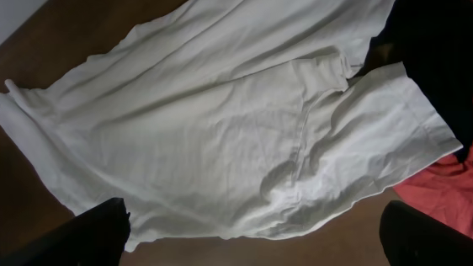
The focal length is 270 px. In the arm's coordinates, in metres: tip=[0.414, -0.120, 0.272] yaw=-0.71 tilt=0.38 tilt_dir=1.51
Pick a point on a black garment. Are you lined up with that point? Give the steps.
Black garment: pixel (440, 24)
Going straight down, the gripper lands at: (305, 114)
Gap right in the image ≈ 0.143 m
Gap up in the image ≈ 0.107 m
Image right, in the arm's axes = (cos(yaw), sin(yaw)) = (cos(-0.71), sin(-0.71)) = (0.758, -0.652)
Image up, in the arm's axes = (-sin(yaw), cos(yaw)) = (0.652, 0.758)
Move = gap right × image right + gap up × image up = 0.143 × (0.758, -0.652) + 0.107 × (0.652, 0.758) = (0.178, -0.012) m
New position = tip + move = (0.414, -0.120) + (0.178, -0.012) = (0.592, -0.132) m
Length of the move = √(0.178² + (-0.012)²) = 0.178 m
Lined up (within 0.02 m)? 0.178 ≥ 0.02, so no
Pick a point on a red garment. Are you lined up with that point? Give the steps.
Red garment: pixel (469, 193)
Going straight down, the gripper lands at: (305, 114)
Gap right in the image ≈ 0.188 m
Gap up in the image ≈ -0.079 m
Image right, in the arm's axes = (cos(yaw), sin(yaw)) = (cos(-0.71), sin(-0.71)) = (0.758, -0.652)
Image up, in the arm's axes = (-sin(yaw), cos(yaw)) = (0.652, 0.758)
Move = gap right × image right + gap up × image up = 0.188 × (0.758, -0.652) + (-0.079) × (0.652, 0.758) = (0.091, -0.182) m
New position = tip + move = (0.414, -0.120) + (0.091, -0.182) = (0.505, -0.302) m
Length of the move = √(0.091² + (-0.182)²) = 0.203 m
Lined up (within 0.02 m)? 0.203 ≥ 0.02, so no
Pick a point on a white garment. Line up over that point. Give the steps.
White garment: pixel (209, 123)
Going straight down, the gripper lands at: (305, 114)
Gap right in the image ≈ -0.137 m
Gap up in the image ≈ -0.017 m
Image right, in the arm's axes = (cos(yaw), sin(yaw)) = (cos(-0.71), sin(-0.71)) = (0.758, -0.652)
Image up, in the arm's axes = (-sin(yaw), cos(yaw)) = (0.652, 0.758)
Move = gap right × image right + gap up × image up = -0.137 × (0.758, -0.652) + (-0.017) × (0.652, 0.758) = (-0.115, 0.076) m
New position = tip + move = (0.414, -0.120) + (-0.115, 0.076) = (0.299, -0.044) m
Length of the move = √((-0.115)² + 0.076²) = 0.138 m
Lined up to begin with (within 0.02 m)? 0.138 ≥ 0.02, so no
